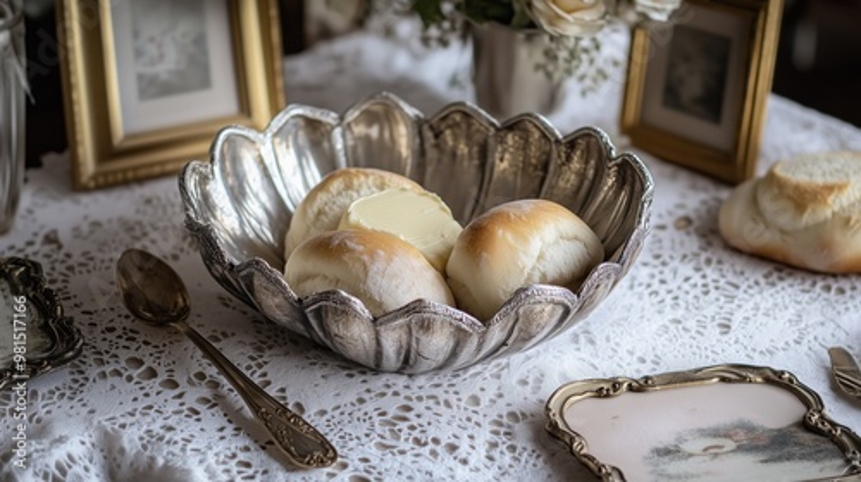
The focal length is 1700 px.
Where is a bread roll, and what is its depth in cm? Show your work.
Pixel: (365, 269)
Edge pixels: (290, 257), (446, 284)
Size in pixels = sqrt((446 - 290)**2 + (284 - 257)**2) = 158 px
True size ~ 7.6 cm
Depth = focal length * true size / size in pixels = 1700 * 7.6 / 158 = 81.8 cm
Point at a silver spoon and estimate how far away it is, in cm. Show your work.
Pixel: (173, 310)
Edge pixels: (119, 257), (326, 465)
Size in pixels = sqrt((326 - 119)**2 + (465 - 257)**2) = 293 px
True size ~ 15.5 cm
Depth = focal length * true size / size in pixels = 1700 * 15.5 / 293 = 89.9 cm
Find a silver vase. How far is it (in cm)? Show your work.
Pixel: (512, 71)
Edge pixels: (481, 24), (543, 114)
Size in pixels = sqrt((543 - 481)**2 + (114 - 24)**2) = 109 px
True size ~ 7.1 cm
Depth = focal length * true size / size in pixels = 1700 * 7.1 / 109 = 110.7 cm
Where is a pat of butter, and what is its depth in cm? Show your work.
Pixel: (408, 221)
Edge pixels: (352, 203), (457, 238)
Size in pixels = sqrt((457 - 352)**2 + (238 - 203)**2) = 111 px
True size ~ 5.7 cm
Depth = focal length * true size / size in pixels = 1700 * 5.7 / 111 = 87.3 cm
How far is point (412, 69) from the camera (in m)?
1.230
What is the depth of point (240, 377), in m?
0.833
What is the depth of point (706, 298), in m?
0.936
